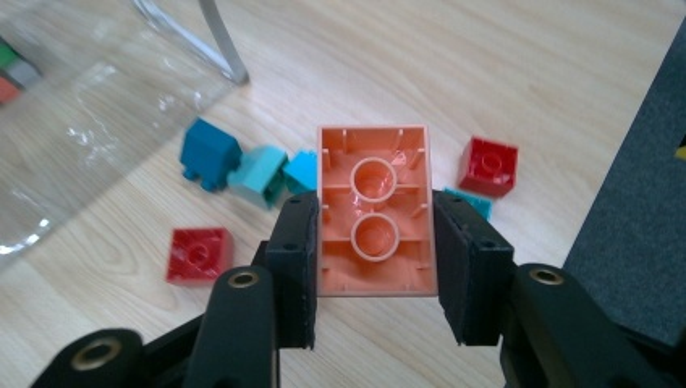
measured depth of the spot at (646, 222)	36.5 in
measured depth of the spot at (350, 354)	8.0 in
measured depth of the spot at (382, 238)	4.1 in
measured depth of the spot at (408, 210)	4.3 in
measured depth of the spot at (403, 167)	4.6 in
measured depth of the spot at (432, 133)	10.3 in
